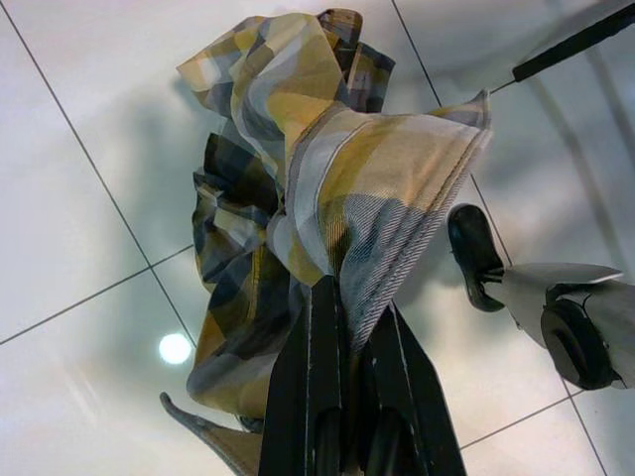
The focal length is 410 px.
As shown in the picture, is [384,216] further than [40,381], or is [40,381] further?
[40,381]

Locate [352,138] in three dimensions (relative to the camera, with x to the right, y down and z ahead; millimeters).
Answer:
(9, -28, 114)

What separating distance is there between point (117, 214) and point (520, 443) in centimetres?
85.6

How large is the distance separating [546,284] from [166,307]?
0.608 m

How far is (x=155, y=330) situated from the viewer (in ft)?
2.403

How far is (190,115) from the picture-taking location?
68.5cm

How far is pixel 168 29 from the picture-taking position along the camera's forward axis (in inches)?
26.03

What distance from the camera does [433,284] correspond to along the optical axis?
2.368ft

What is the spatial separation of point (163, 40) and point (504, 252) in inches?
27.31

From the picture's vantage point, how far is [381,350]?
0.241 ft

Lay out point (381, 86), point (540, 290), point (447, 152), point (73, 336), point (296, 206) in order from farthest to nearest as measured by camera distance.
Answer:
point (73, 336) > point (381, 86) > point (540, 290) > point (296, 206) > point (447, 152)

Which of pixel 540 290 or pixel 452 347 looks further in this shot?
pixel 452 347

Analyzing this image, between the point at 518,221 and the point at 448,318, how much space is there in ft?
0.700

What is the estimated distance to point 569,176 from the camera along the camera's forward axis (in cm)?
70.7

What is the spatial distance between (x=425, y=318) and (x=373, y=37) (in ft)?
1.638

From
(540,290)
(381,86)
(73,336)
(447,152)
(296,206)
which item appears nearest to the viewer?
(447,152)

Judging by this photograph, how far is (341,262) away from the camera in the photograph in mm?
92

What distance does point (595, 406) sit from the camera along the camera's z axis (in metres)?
0.754

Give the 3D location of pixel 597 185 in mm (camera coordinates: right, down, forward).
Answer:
(491, -94, 710)

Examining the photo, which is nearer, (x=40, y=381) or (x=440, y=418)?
(x=440, y=418)

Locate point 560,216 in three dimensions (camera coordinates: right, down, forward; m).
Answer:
(0.426, -0.039, 0.714)

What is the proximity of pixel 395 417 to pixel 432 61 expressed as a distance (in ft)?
2.370

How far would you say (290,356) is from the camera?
0.076 m
